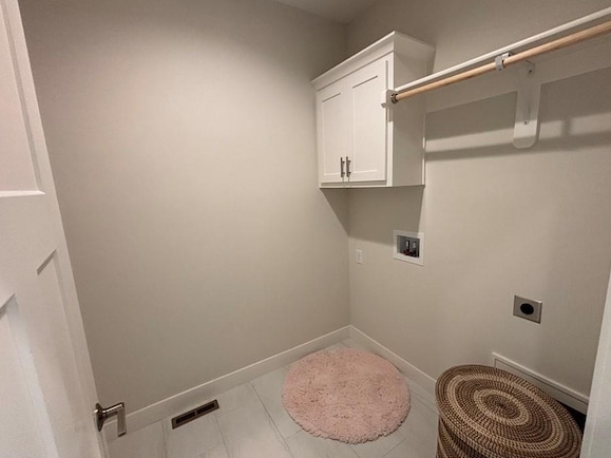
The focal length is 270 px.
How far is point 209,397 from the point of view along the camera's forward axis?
1898 millimetres

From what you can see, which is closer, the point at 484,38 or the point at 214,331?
the point at 484,38

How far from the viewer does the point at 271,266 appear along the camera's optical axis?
2.03 meters

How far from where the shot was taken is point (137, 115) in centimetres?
151

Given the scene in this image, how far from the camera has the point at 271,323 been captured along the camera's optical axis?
2.09 meters

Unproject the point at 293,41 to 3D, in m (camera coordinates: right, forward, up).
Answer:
(-0.08, 1.90, 1.32)

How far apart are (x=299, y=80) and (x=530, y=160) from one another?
4.97 feet

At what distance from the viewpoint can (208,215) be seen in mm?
1762

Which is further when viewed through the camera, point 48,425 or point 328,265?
point 328,265

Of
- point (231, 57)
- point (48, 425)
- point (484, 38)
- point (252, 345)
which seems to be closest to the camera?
point (48, 425)

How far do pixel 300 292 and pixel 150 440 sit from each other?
49.6 inches

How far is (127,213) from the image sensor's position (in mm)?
1549

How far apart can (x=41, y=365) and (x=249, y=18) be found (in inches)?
80.4

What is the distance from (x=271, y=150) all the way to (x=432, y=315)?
1.55 meters

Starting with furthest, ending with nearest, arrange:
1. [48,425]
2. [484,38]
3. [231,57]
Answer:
[231,57]
[484,38]
[48,425]

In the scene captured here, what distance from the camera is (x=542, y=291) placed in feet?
3.97

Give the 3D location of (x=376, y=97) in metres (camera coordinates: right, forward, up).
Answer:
(0.41, 1.53, 0.75)

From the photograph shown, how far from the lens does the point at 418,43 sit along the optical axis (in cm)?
144

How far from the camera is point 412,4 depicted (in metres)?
1.60

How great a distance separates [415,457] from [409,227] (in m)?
1.28

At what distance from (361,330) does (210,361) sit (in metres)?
1.25

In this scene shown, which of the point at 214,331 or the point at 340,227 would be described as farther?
the point at 340,227

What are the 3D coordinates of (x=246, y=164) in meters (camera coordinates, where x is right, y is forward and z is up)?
(-0.39, 1.83, 0.44)
